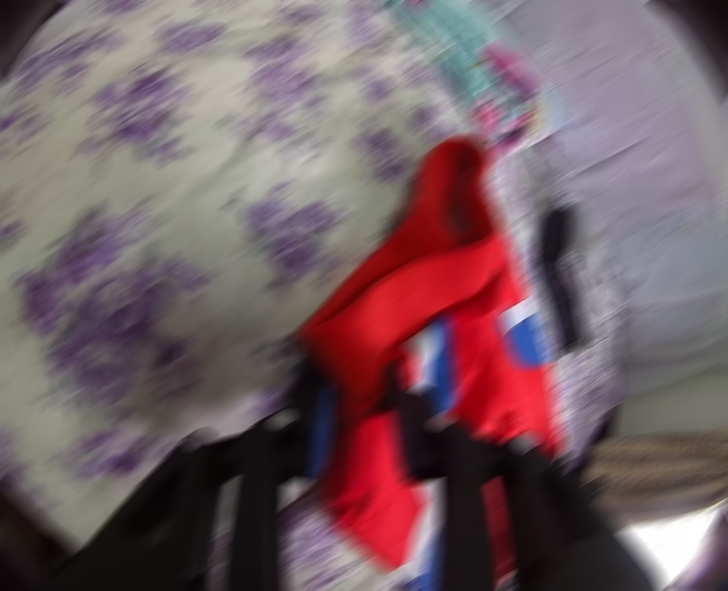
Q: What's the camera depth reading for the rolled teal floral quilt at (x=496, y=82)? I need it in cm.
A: About 26.4 centimetres.
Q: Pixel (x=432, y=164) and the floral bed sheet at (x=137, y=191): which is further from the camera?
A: Pixel (x=432, y=164).
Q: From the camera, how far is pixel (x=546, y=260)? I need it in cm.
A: About 40.4 centimetres.
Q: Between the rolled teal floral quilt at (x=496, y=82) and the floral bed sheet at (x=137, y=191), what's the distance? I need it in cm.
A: About 42.0 centimetres.
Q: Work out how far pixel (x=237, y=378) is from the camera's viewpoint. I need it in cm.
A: About 9.6 centimetres.
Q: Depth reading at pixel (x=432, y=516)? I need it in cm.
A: About 16.7 centimetres.
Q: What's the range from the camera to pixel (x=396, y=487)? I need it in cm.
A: About 13.7 centimetres.
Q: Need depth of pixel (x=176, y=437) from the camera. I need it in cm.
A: About 7.5 centimetres.
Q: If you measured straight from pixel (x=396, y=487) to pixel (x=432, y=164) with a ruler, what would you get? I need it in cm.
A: About 22.2 centimetres.
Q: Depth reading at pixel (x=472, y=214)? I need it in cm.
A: About 18.7 centimetres.
